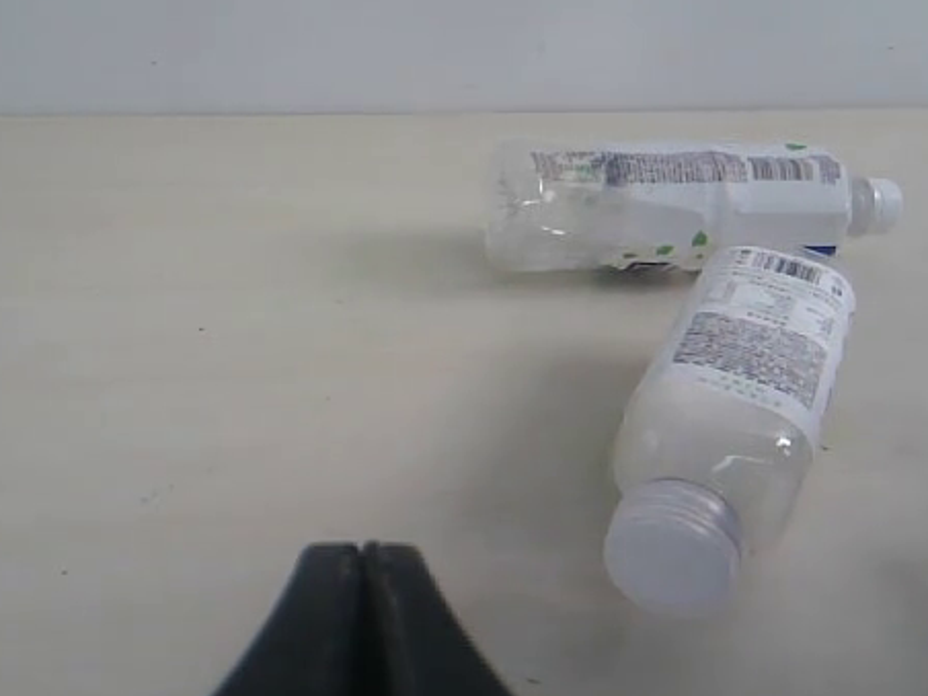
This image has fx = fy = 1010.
How far are the fingers' ends from the bottle seen at <717, 440>? In cm, please.
24 cm
